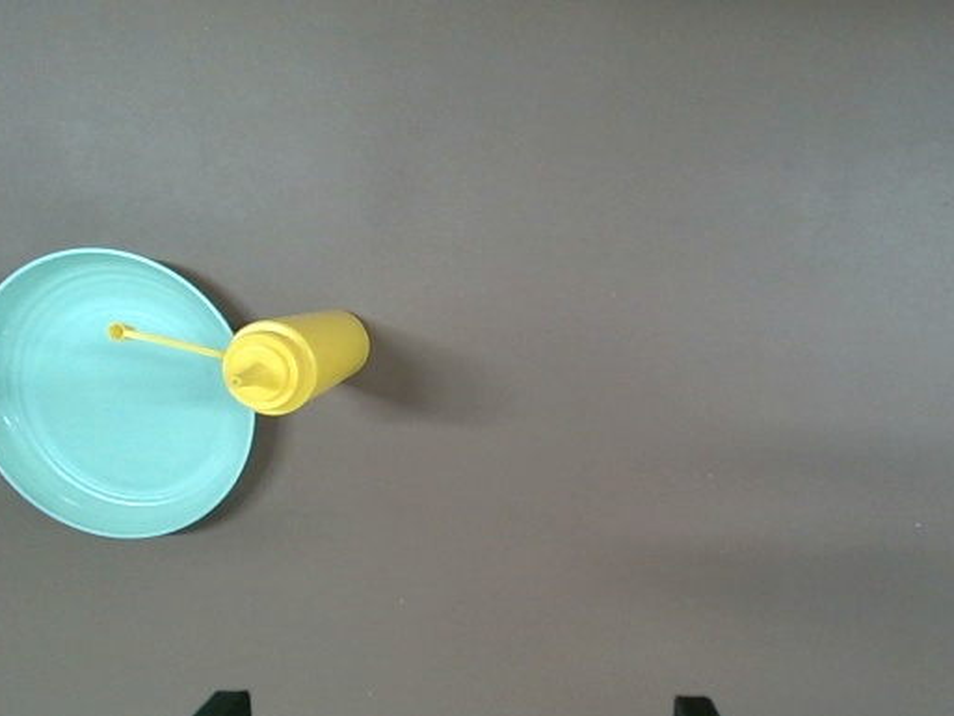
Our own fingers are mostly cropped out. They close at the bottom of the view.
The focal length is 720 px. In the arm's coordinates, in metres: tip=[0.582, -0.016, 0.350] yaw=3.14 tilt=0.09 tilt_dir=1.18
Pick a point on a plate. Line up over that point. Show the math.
Plate: pixel (121, 437)
Going straight down, the gripper lands at: (511, 436)
Gap right in the image ≈ -0.276 m
Gap up in the image ≈ 0.003 m
Image right, in the arm's axes = (cos(yaw), sin(yaw)) = (cos(3.14), sin(3.14)) = (-1.000, 0.002)
Image up, in the arm's axes = (-sin(yaw), cos(yaw)) = (-0.002, -1.000)
Move = gap right × image right + gap up × image up = -0.276 × (-1.000, 0.002) + 0.003 × (-0.002, -1.000) = (0.276, -0.004) m
Goal = tip + move = (0.582, -0.016) + (0.276, -0.004) = (0.858, -0.020) m
Length of the move = √(0.276² + (-0.004)²) = 0.276 m
Already lined up (within 0.02 m)? 0.276 ≥ 0.02, so no
